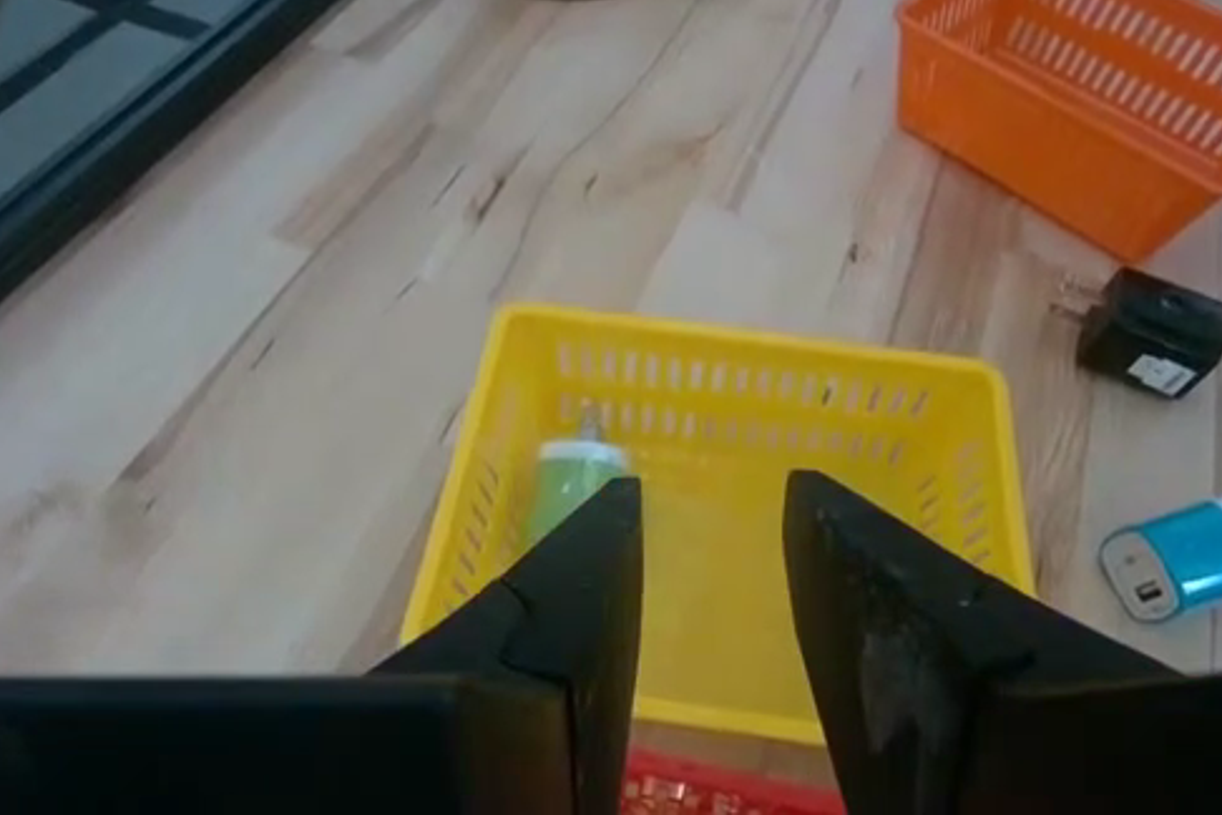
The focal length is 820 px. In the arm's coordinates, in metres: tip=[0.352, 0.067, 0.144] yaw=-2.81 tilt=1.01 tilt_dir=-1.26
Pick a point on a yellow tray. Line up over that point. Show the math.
Yellow tray: at (941, 413)
Going straight down, the gripper lands at: (685, 708)
Gap right in the image ≈ 0.083 m
Gap up in the image ≈ 0.091 m
Image right, in the arm's axes = (cos(yaw), sin(yaw)) = (cos(-2.81), sin(-2.81)) = (-0.946, -0.326)
Image up, in the arm's axes = (-sin(yaw), cos(yaw)) = (0.326, -0.946)
Move = gap right × image right + gap up × image up = 0.083 × (-0.946, -0.326) + 0.091 × (0.326, -0.946) = (-0.049, -0.113) m
Goal = tip + move = (0.352, 0.067) + (-0.049, -0.113) = (0.303, -0.046) m
Distance to move = √((-0.049)² + (-0.113)²) = 0.123 m
Lined up to begin with (within 0.02 m)? 0.123 ≥ 0.02, so no
